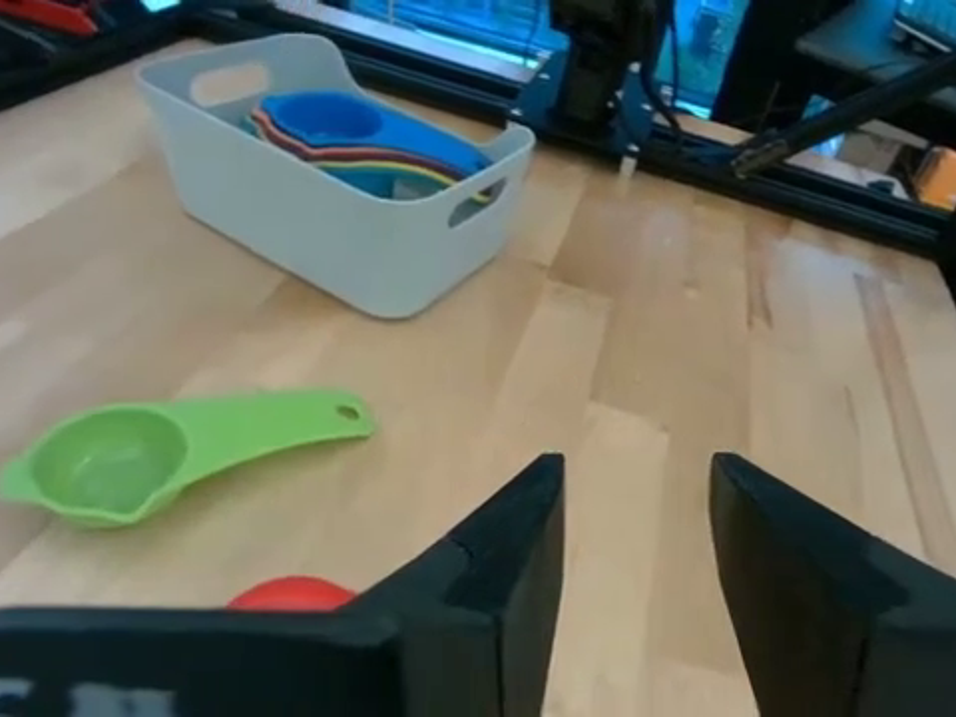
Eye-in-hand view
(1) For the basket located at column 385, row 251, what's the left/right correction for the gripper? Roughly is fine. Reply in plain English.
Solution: From here, 4 in to the left.
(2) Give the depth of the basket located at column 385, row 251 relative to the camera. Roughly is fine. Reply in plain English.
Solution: 13 in or so.
